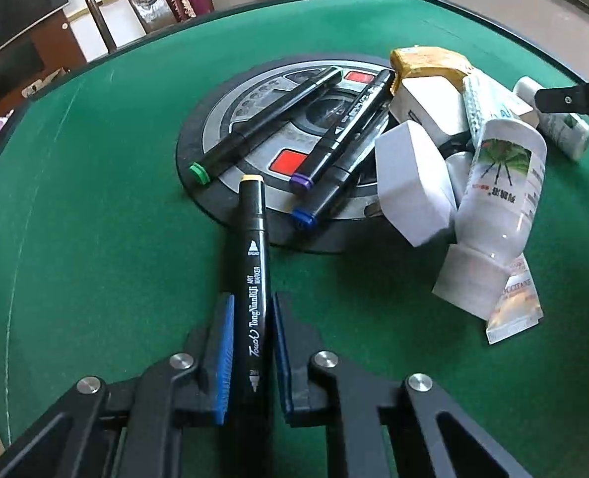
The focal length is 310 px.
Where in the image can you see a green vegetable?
No green vegetable in this image
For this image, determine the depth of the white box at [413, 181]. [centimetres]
11.0 centimetres
